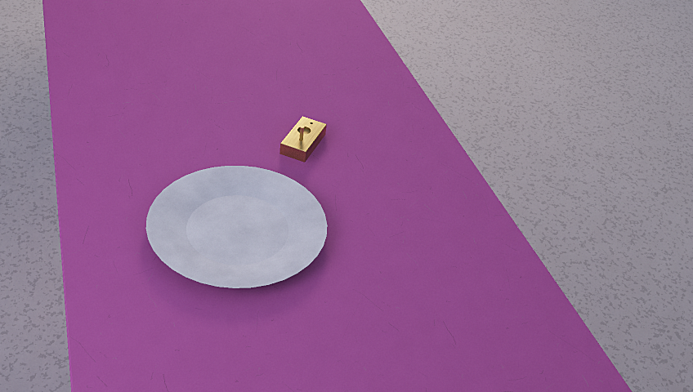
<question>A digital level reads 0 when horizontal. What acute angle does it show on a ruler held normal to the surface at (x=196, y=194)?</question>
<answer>72 deg</answer>
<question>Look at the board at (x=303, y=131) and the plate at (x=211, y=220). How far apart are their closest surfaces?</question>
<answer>5.5 cm</answer>
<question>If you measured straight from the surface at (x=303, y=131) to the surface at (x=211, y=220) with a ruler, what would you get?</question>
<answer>18.9 cm</answer>
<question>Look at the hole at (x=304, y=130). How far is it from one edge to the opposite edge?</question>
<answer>1.9 cm</answer>
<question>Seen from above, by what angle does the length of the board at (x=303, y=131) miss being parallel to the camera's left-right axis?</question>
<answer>69 deg</answer>
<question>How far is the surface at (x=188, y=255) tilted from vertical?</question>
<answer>73 deg</answer>
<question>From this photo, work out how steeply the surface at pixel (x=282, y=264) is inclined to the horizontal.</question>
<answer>12 deg</answer>
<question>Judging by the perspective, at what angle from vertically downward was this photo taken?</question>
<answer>50 deg</answer>
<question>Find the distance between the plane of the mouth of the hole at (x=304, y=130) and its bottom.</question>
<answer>0.4 cm</answer>
